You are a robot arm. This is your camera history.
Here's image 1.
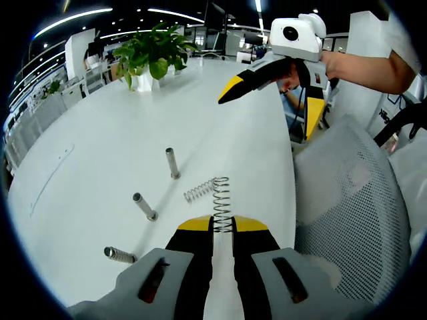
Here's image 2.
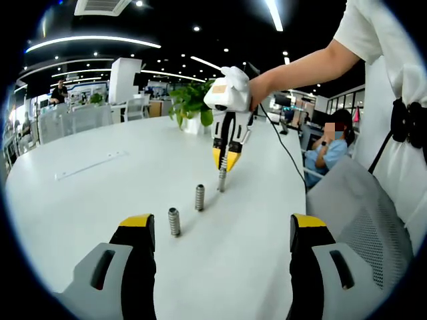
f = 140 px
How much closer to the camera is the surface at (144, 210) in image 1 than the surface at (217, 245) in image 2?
39 mm
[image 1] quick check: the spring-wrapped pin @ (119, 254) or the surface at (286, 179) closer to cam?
the spring-wrapped pin @ (119, 254)
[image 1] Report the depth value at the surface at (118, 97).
about 484 mm
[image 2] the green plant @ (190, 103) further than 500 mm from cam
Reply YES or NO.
YES
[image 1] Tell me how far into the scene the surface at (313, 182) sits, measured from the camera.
about 216 mm
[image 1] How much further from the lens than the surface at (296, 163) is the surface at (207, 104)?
about 156 mm
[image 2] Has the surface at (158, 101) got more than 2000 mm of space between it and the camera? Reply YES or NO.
YES
